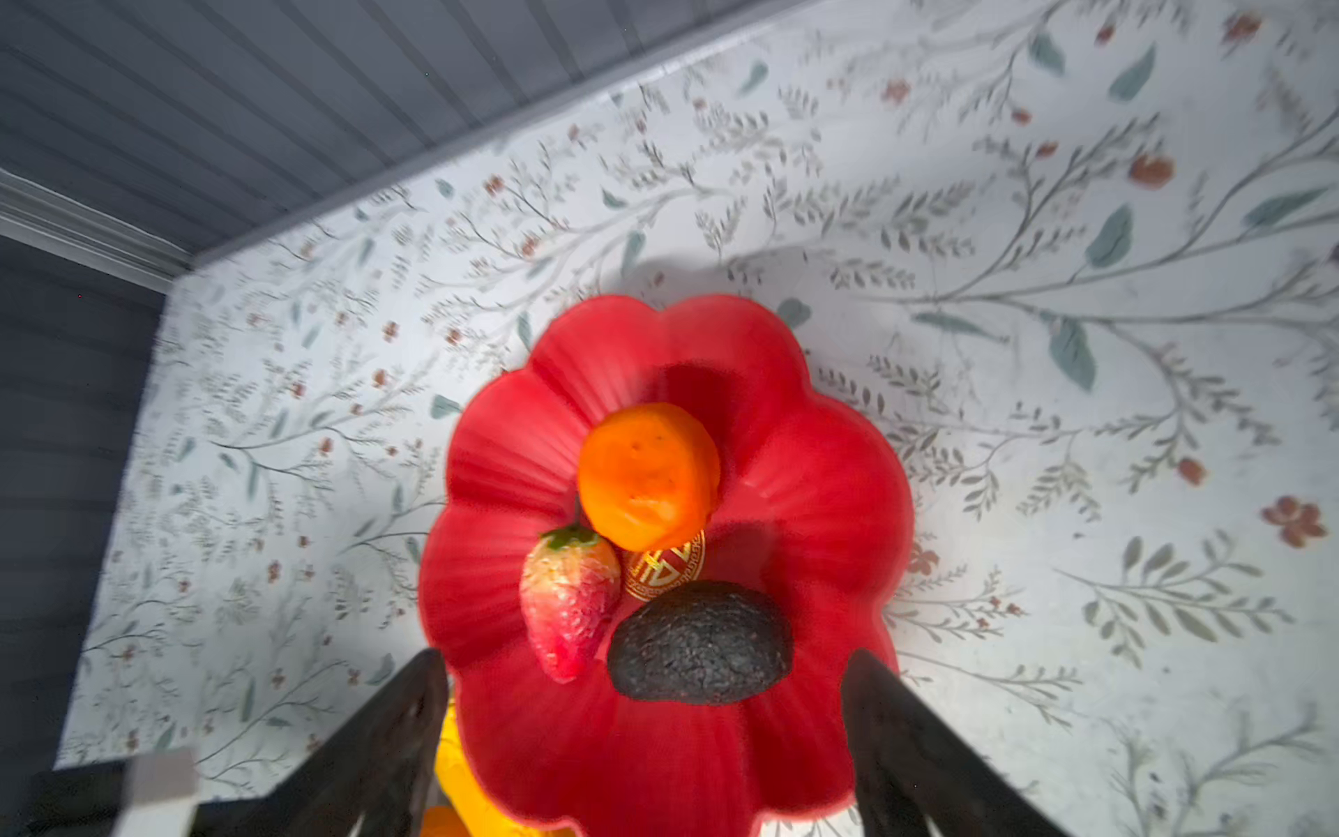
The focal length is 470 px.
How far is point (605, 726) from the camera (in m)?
0.241
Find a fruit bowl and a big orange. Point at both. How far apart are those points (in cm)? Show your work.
Fruit bowl: at (804, 464), depth ≈ 22.9 cm
Big orange: at (648, 475), depth ≈ 21.1 cm
Difference in the image plane ≈ 7.6 cm
Depth difference = 22.9 - 21.1 = 1.8 cm
Distance = √(difference in the image plane² + depth difference²) = √(7.6² + 1.8²) = 7.8 cm
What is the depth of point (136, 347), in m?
0.587
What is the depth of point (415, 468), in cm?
35.9
